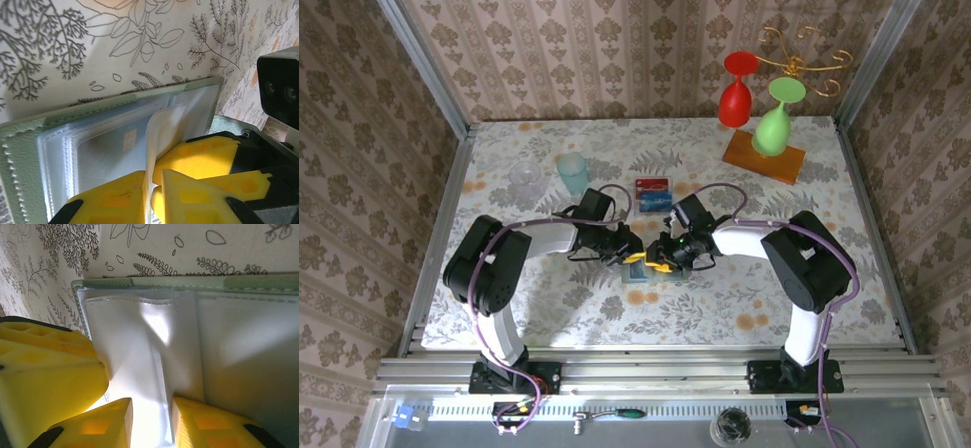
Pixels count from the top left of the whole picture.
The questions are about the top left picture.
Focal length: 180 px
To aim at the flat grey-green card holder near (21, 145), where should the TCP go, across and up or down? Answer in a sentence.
Pointing the fingers straight at the flat grey-green card holder near (21, 145) calls for a shift of 0.045 m to the left and 0.036 m up.
